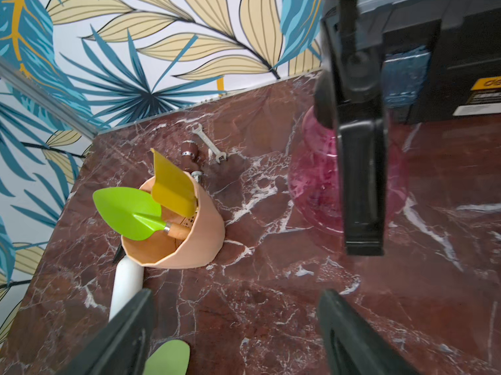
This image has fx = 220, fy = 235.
Camera-to-wrench located at (209, 143) range?
(A) 52.1 cm
(B) 30.5 cm
(C) 88.9 cm
(A)
Left or right of the claw is the wrench located at (209, 143)?
(A) right
(B) left
(B)
